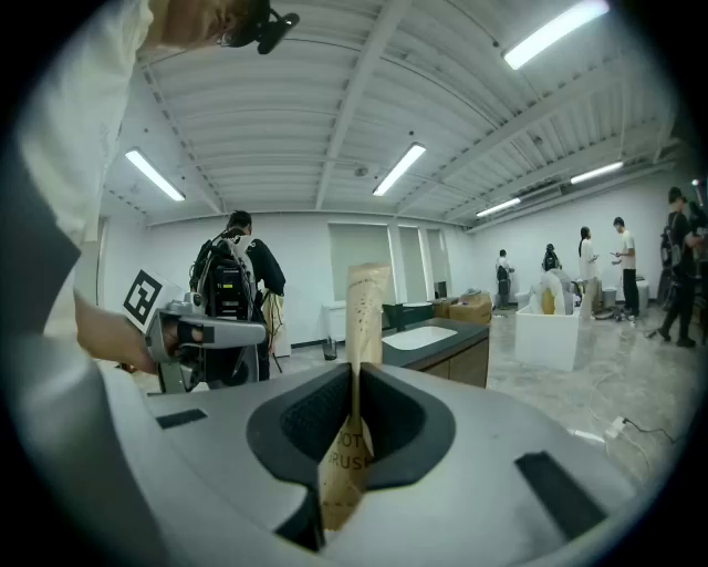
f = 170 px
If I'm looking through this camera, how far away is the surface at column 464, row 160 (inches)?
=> 77.5
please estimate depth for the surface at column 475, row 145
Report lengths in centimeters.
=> 173.0
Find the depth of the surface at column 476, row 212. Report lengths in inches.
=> 155.2
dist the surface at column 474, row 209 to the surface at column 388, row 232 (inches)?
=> 91.4
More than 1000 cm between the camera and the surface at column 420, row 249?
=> No
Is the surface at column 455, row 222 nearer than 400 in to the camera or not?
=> Yes
